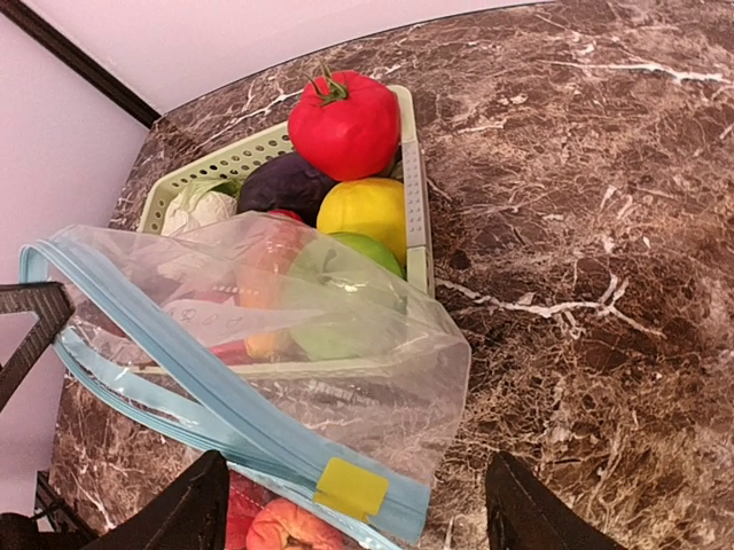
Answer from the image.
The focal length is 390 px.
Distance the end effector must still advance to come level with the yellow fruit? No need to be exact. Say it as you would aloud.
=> nineteen centimetres
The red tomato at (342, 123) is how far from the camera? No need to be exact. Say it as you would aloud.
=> twenty-three centimetres
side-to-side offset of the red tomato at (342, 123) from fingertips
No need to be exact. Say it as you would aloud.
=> left: one centimetre
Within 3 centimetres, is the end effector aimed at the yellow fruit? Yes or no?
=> yes
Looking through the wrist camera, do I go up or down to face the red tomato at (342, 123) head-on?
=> up
